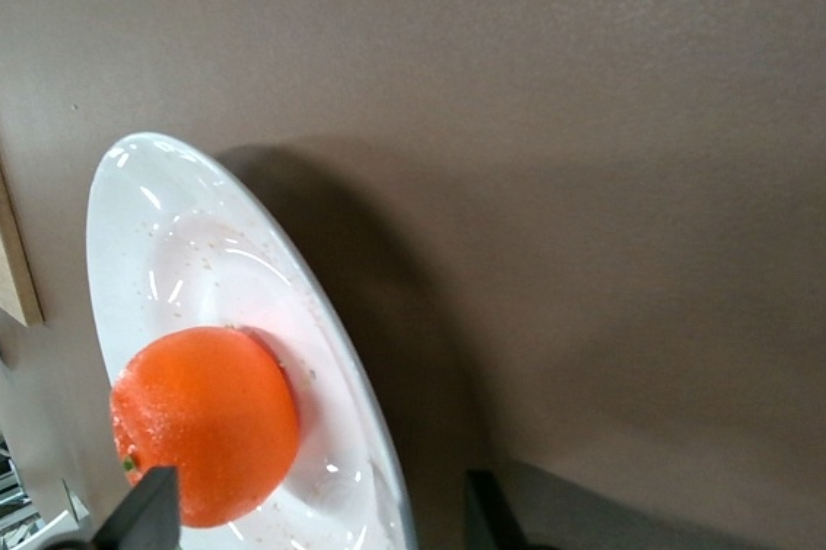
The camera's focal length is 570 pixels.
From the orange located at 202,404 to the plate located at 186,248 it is 7.0 centimetres.
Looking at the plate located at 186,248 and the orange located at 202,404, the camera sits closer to the orange.
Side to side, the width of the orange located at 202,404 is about 6.2 centimetres.
